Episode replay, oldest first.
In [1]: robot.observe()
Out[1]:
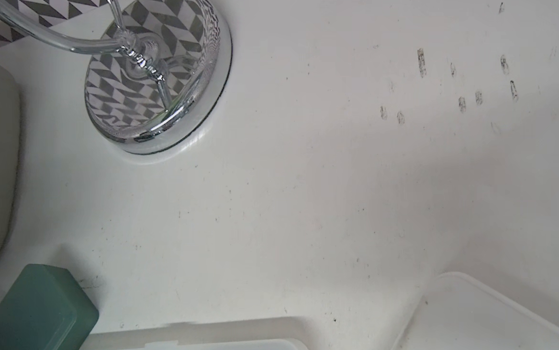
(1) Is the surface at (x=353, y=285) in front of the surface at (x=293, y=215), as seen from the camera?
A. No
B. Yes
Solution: B
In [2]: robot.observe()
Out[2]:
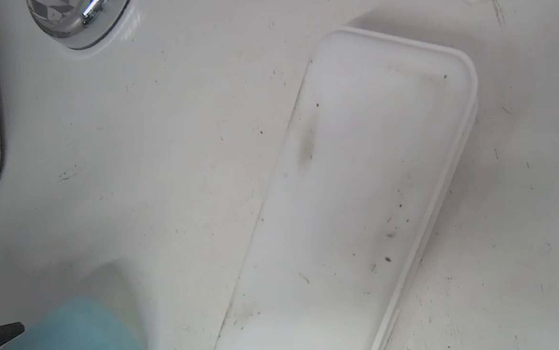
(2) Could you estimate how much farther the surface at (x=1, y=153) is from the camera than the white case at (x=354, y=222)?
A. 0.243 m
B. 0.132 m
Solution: A
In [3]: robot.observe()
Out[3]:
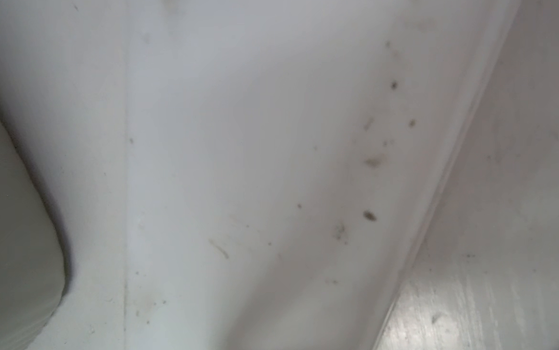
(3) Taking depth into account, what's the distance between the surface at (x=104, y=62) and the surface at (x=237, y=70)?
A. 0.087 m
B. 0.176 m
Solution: A
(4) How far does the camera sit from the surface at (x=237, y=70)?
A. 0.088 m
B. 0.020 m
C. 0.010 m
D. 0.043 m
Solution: A
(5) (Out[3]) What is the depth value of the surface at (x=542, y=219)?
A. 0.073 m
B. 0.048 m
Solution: A
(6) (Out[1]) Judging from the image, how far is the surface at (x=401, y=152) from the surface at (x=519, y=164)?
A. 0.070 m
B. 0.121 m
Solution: A
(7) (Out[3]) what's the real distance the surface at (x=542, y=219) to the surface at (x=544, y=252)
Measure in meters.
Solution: 0.008 m
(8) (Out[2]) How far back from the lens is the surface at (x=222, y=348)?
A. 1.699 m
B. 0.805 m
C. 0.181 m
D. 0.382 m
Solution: C
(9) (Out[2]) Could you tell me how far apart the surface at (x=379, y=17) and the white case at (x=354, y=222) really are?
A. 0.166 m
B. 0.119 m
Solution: B
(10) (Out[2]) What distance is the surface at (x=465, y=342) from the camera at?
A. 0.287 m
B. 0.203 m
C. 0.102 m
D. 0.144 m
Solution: D
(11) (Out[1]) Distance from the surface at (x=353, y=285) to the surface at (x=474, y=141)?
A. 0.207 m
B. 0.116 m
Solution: B
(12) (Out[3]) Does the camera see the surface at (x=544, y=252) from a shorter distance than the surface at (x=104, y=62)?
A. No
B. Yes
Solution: B
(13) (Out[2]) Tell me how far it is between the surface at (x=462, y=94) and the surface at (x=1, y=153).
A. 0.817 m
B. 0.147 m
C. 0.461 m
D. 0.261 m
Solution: C
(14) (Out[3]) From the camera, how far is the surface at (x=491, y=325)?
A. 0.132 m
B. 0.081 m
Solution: B
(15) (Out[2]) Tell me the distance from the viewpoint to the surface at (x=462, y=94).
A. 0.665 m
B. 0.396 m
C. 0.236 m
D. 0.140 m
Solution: D
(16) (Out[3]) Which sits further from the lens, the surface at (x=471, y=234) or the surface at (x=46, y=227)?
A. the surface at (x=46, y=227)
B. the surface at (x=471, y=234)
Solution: A
